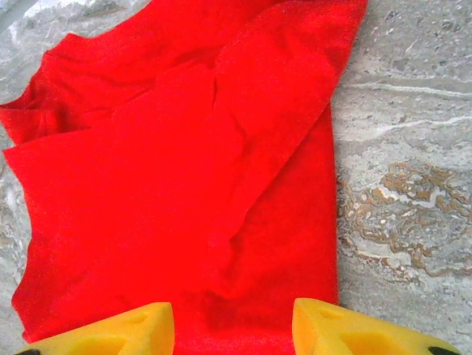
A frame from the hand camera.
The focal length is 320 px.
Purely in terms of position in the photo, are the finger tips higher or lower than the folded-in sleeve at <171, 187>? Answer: Lower
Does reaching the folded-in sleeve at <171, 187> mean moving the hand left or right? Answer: Left
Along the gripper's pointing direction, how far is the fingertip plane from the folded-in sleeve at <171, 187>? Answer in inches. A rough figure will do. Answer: 4 inches
